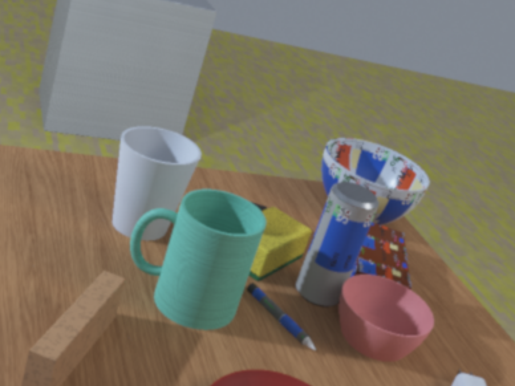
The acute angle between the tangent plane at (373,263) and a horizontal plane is 0 degrees.
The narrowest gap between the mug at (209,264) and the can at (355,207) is 3 in.
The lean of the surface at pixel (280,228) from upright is 90 degrees.
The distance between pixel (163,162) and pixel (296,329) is 9 in.
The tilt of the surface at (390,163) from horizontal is 81 degrees.
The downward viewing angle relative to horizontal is 26 degrees.
